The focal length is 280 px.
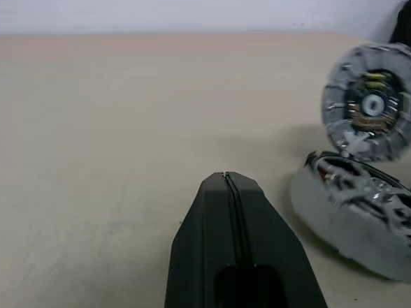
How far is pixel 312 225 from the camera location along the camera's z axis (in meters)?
0.148

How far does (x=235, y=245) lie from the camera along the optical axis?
0.062 m

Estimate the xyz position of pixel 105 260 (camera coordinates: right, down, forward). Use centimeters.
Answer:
(-5.5, 5.8, 14.4)

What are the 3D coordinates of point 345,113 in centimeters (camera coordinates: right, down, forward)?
(9.3, -2.7, 18.1)

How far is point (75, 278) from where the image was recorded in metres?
0.134

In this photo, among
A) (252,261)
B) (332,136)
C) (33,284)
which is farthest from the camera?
(332,136)

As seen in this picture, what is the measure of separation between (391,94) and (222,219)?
0.532 ft

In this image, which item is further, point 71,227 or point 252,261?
point 71,227

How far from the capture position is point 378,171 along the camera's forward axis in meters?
0.161

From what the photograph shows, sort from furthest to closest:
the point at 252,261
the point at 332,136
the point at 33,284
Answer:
1. the point at 332,136
2. the point at 33,284
3. the point at 252,261

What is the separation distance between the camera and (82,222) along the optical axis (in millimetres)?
165

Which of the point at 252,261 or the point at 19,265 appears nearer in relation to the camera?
the point at 252,261

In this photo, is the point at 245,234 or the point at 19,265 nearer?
the point at 245,234

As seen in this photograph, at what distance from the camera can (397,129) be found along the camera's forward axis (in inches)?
6.67

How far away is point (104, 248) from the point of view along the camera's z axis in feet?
0.493

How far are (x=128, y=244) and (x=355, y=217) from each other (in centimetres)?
12.1

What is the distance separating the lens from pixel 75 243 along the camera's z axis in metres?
0.152

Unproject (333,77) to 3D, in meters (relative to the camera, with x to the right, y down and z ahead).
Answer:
(0.083, -0.050, 0.177)

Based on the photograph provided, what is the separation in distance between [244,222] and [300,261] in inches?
0.60

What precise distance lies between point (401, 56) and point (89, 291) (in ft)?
0.704

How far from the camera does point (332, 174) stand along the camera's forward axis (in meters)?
0.152

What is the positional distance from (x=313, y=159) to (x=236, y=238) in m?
0.119

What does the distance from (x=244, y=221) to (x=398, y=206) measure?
4.47 inches
